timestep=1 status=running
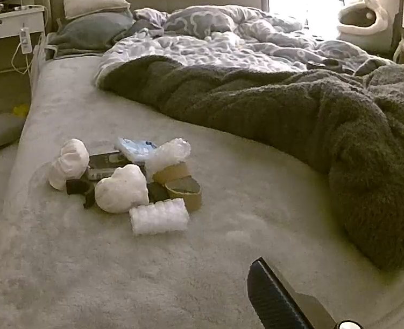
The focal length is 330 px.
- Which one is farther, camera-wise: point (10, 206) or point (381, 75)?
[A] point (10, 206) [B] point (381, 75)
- B
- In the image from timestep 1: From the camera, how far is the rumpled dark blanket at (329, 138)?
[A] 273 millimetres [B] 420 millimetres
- B
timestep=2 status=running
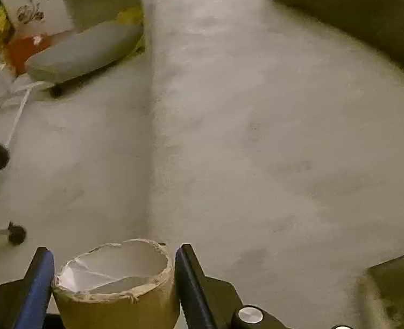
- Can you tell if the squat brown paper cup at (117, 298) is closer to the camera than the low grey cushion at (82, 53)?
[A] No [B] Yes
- B
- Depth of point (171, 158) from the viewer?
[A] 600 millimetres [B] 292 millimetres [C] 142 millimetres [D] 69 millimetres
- B
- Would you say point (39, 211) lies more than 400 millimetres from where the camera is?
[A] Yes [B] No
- A
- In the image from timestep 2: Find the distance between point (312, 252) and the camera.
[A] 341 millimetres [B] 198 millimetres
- B
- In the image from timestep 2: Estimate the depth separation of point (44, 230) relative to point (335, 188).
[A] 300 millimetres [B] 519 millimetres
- B
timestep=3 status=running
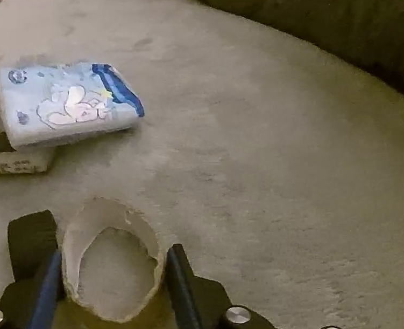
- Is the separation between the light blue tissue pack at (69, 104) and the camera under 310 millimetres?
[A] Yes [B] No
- A
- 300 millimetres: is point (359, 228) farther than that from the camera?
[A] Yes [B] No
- B
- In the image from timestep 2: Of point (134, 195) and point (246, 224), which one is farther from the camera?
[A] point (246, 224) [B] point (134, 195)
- B
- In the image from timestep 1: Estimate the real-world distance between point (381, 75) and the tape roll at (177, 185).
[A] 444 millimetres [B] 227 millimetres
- A
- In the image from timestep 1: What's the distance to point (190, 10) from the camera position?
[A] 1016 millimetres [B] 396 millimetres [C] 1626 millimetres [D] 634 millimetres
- C
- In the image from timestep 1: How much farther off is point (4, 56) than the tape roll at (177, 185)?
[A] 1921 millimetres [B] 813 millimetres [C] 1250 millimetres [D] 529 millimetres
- C
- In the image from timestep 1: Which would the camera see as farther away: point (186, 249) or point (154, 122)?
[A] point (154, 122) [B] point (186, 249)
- A
